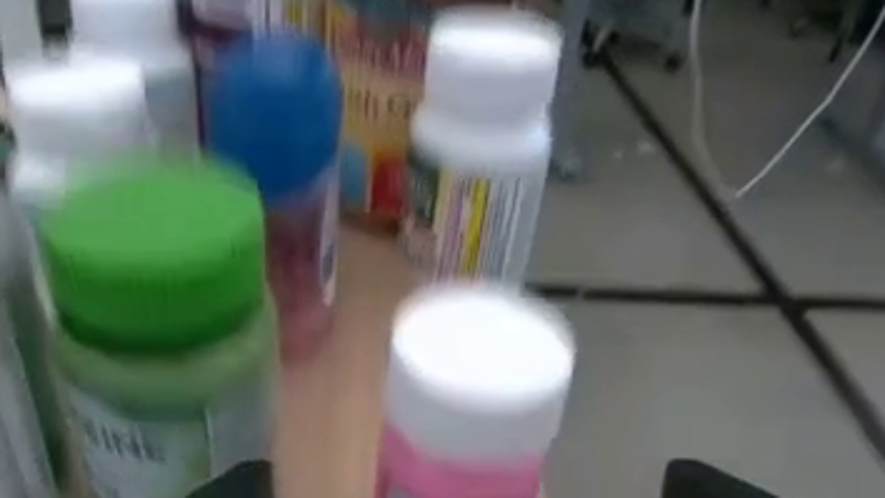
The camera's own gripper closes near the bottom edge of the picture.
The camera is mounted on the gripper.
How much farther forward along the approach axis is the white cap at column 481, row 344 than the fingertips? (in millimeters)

55

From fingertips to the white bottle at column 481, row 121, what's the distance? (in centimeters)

17.2

